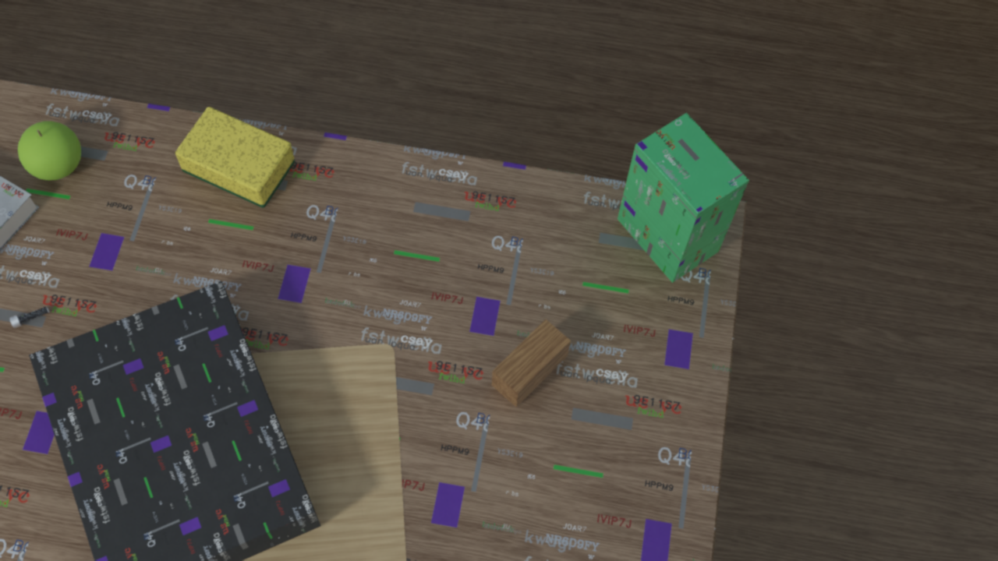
| lens-to-bolt at pixel (28, 316) distance | 1.23 m |
| the block at pixel (530, 362) distance from viewpoint | 1.19 m |
| the box at pixel (680, 196) distance to camera | 1.15 m |
| camera depth of the sponge at pixel (235, 157) | 1.29 m |
| d(the box at pixel (680, 196), the sponge at pixel (235, 157)) | 0.48 m |
| the surface at (751, 424) depth | 2.04 m |
